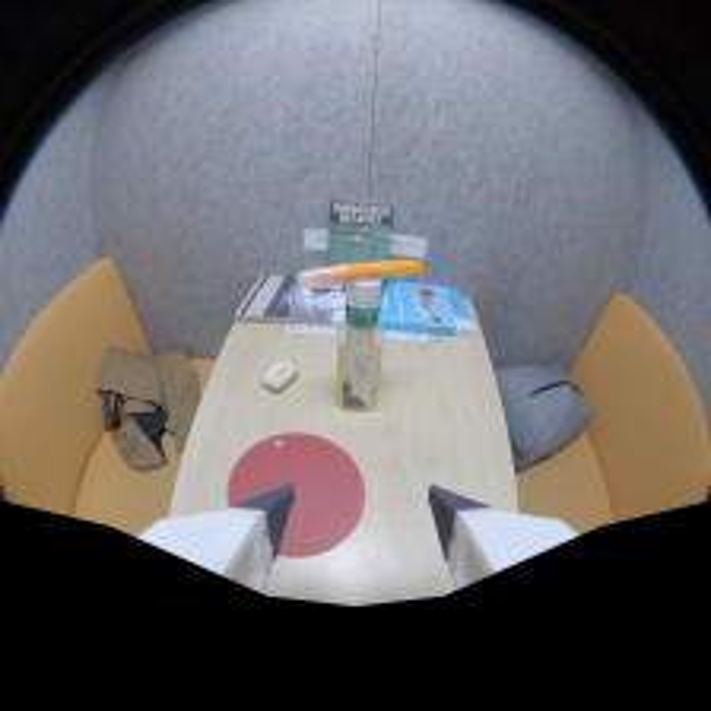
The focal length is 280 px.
| point 398,382 or point 560,239 farther away | point 560,239 |
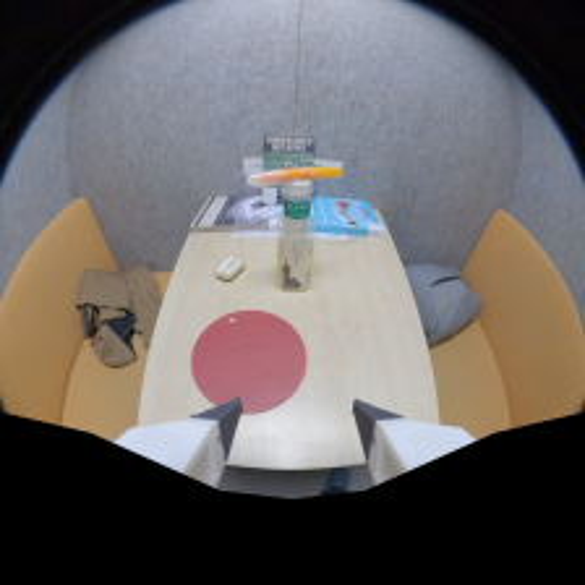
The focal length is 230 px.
| point 442,338 or point 312,340 farther away | point 442,338 |
